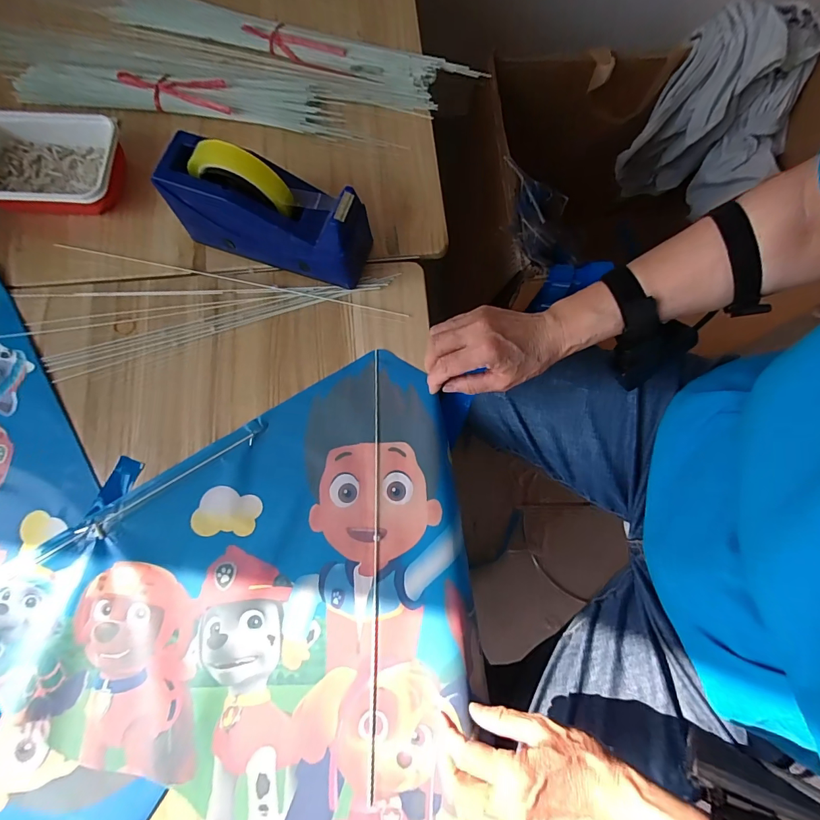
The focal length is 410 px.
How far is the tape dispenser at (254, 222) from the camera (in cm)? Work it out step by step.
Edges: (152, 175), (372, 246)
Actual size ≈ 24.4 cm
Size in pixels = √((372 - 152)² + (246 - 175)²) = 231 px
Depth = focal length · actual size / size in pixels = 410 · 24.4 / 231 = 43.3 cm
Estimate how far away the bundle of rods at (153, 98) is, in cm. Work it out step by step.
Edges: (13, 80), (329, 113)
Actual size ≈ 40.3 cm
Size in pixels = √((329 - 13)² + (113 - 80)²) = 318 px
Depth = focal length · actual size / size in pixels = 410 · 40.3 / 318 = 52.0 cm
